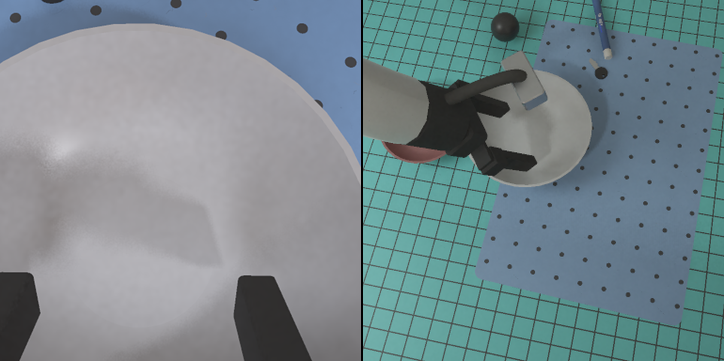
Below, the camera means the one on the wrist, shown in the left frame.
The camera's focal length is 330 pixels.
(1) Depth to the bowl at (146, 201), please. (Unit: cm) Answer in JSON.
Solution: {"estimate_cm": 15.7}
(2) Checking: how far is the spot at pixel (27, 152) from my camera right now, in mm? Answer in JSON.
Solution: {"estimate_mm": 143}
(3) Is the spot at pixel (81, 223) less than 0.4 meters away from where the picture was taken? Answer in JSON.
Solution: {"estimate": true}
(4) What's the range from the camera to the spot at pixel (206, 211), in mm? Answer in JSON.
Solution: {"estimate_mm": 158}
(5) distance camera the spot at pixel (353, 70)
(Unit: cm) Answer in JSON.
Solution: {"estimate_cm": 17.9}
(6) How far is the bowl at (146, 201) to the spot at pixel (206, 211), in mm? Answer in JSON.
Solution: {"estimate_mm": 29}
